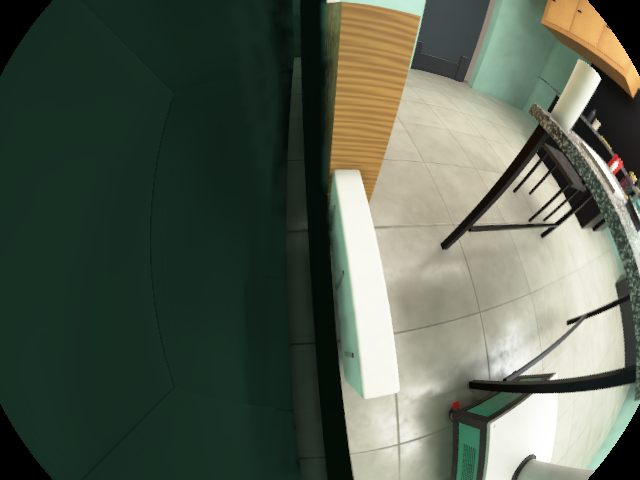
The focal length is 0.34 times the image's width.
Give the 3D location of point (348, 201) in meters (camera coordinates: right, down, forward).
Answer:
(0.082, -0.111, 0.614)

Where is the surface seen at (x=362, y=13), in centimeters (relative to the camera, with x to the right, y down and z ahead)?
(8.5, -45.3, 25.6)

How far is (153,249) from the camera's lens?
0.11 meters

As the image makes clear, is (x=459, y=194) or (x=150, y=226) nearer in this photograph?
(x=150, y=226)

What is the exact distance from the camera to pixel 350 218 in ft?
1.92

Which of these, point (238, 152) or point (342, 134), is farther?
point (342, 134)

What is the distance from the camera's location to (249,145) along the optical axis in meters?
0.35

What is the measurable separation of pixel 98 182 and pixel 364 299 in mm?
497

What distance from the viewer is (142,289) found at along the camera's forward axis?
9.3 centimetres

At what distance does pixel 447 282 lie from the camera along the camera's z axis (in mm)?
891

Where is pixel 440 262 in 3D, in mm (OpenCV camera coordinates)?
(587, 110, 940)

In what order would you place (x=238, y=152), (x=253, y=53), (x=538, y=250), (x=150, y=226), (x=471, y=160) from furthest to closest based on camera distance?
(x=471, y=160) → (x=538, y=250) → (x=253, y=53) → (x=238, y=152) → (x=150, y=226)

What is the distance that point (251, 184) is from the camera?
372 mm

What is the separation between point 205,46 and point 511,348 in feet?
4.80

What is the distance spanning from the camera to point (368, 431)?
1.941 feet

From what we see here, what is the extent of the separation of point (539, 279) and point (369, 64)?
1570 mm

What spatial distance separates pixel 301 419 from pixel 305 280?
22.71 inches

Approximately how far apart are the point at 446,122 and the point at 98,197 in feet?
7.61

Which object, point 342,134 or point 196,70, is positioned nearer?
point 196,70

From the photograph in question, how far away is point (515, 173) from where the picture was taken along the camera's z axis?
47.6 centimetres

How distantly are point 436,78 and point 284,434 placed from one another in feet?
13.53

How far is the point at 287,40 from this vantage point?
1140mm

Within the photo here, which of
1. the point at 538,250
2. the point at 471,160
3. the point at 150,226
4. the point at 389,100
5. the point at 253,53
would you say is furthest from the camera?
the point at 471,160
